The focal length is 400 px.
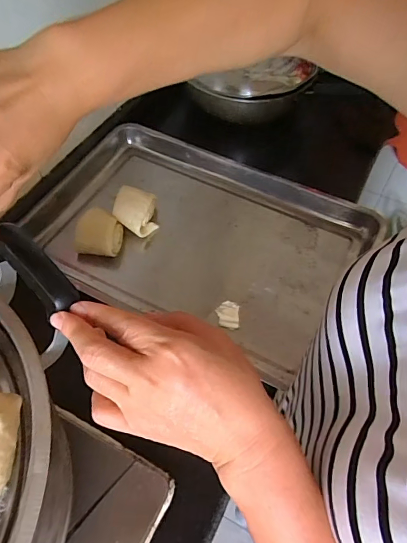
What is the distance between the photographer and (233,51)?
31.7 cm

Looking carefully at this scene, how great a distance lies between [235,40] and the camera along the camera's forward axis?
0.312 meters

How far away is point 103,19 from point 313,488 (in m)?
0.347

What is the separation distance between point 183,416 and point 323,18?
303 millimetres

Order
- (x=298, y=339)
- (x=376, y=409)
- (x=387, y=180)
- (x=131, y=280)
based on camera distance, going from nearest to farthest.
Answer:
1. (x=376, y=409)
2. (x=298, y=339)
3. (x=131, y=280)
4. (x=387, y=180)

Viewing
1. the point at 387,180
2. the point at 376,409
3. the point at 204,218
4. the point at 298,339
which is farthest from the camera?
the point at 387,180

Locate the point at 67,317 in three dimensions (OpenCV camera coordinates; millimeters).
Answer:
(-100, 34, 296)

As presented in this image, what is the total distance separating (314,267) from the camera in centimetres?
73.6

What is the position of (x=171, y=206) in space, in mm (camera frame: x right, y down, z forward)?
(-65, -132, 820)

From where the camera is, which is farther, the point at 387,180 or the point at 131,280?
the point at 387,180

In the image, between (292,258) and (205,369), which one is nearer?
(205,369)

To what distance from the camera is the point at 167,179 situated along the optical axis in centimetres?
85.4

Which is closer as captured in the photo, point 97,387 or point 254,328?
point 97,387

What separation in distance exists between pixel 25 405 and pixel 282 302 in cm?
46.3

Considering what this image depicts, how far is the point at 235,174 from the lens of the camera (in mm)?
829

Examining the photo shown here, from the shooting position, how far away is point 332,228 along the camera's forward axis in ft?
2.565

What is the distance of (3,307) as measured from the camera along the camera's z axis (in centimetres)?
35.2

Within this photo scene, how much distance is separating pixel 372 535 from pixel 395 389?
0.082 meters

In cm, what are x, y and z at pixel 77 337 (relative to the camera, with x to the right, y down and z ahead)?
(-8.7, 4.6, 28.0)

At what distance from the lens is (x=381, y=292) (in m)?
0.276

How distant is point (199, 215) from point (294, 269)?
22.0 cm

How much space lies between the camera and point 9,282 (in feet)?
1.208

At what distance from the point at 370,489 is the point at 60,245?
658 millimetres
